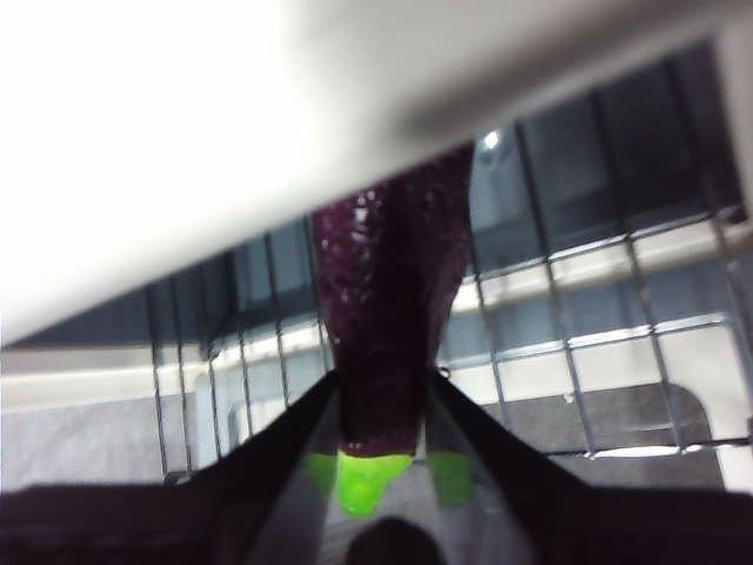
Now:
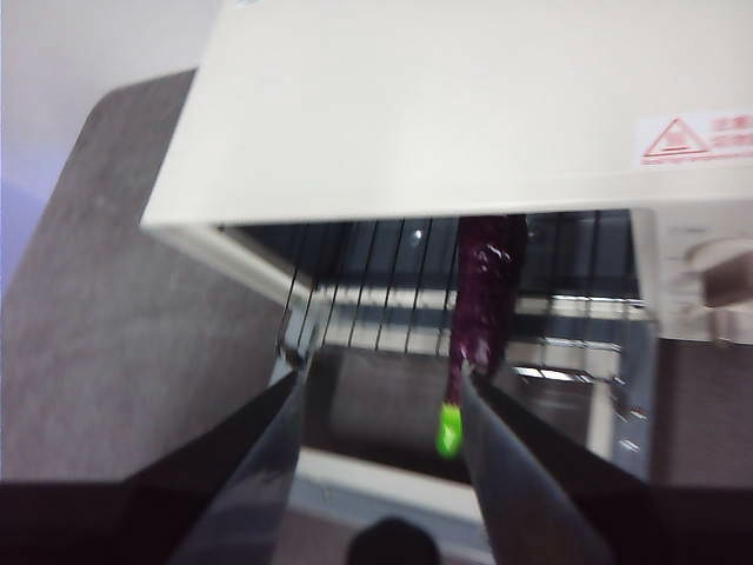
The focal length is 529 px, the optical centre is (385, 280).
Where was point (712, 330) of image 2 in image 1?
out of view
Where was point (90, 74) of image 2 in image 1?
out of view
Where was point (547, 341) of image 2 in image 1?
[574, 345]
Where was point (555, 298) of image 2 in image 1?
[560, 257]
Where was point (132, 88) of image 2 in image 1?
out of view
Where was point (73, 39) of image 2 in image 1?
out of view
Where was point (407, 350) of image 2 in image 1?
hidden
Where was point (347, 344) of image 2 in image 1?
hidden
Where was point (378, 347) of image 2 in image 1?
hidden
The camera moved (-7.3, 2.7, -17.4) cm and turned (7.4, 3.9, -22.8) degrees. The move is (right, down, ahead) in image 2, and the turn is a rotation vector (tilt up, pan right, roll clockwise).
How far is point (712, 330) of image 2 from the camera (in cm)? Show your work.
Match in image 1: out of view, so can't triangulate
Depth ≈ 28.5 cm
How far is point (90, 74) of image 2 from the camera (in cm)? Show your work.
Match in image 1: out of view, so can't triangulate
Depth ≈ 82.8 cm
